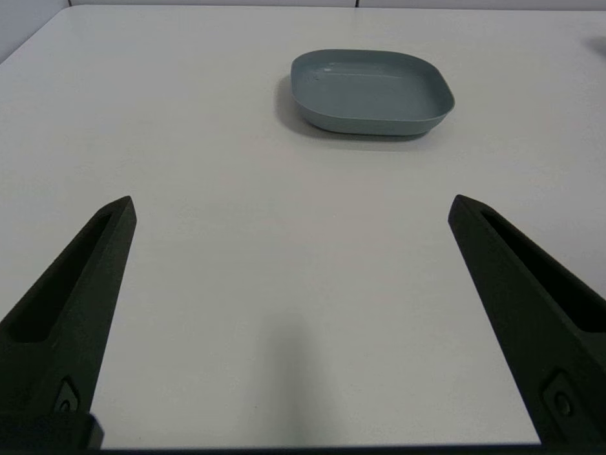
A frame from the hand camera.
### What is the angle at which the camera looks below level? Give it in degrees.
about 43°

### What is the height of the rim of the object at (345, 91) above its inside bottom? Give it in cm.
about 2 cm

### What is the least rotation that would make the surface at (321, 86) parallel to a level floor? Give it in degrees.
about 5°

